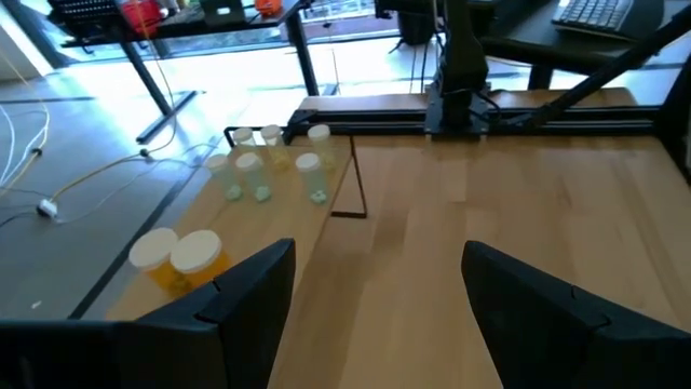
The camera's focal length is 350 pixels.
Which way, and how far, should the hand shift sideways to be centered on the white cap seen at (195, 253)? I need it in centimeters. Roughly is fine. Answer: About 15 centimeters to the left.
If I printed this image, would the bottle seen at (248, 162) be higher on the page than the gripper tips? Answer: Yes.
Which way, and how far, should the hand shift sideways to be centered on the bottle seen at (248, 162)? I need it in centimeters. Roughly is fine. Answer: About 13 centimeters to the left.
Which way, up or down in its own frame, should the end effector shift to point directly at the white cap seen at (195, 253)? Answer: It's down.
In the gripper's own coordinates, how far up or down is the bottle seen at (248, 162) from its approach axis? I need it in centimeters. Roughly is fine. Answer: Go 5 centimeters down.
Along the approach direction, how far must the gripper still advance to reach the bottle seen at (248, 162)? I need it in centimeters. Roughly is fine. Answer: Estimated 30 centimeters.
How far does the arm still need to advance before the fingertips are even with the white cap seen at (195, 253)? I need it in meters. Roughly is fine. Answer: 0.18 meters.
